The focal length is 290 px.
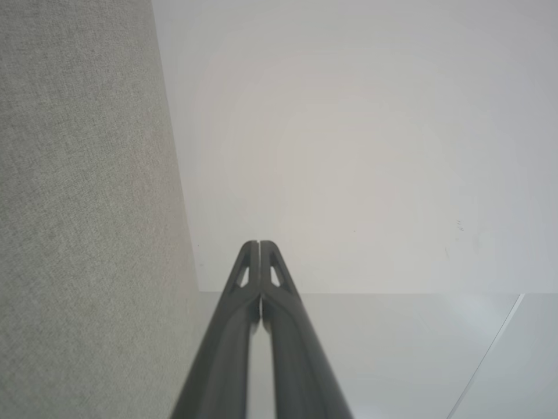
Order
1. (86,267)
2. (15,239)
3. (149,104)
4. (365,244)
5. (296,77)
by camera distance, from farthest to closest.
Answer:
(365,244), (296,77), (149,104), (86,267), (15,239)

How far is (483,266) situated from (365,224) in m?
0.302

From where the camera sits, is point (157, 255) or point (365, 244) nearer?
point (157, 255)

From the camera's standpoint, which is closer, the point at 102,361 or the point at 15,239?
the point at 15,239

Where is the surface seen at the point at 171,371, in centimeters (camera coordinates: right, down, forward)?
(-14.6, 22.0, 38.4)

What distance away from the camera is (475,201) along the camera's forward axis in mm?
617

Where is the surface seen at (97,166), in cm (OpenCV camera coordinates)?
(-14.1, -3.3, 21.3)

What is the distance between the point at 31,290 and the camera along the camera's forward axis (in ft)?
0.515

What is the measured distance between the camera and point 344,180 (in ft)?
2.049

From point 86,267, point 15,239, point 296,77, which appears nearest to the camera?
point 15,239

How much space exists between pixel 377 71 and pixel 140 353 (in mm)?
555

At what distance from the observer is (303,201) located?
65.7 cm

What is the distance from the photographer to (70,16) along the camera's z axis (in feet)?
0.591

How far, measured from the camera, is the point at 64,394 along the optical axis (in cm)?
18.6

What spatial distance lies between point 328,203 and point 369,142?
159 millimetres

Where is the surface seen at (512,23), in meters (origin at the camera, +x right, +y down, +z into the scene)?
(0.384, -0.306, 0.465)

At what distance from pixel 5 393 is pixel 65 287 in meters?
0.063

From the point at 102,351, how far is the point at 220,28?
509mm

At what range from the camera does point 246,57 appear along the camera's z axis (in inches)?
20.17

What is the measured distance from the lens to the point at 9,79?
137 mm

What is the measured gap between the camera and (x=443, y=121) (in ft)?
1.783

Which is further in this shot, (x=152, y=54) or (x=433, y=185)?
(x=433, y=185)

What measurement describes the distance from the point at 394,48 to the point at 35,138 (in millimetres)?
535
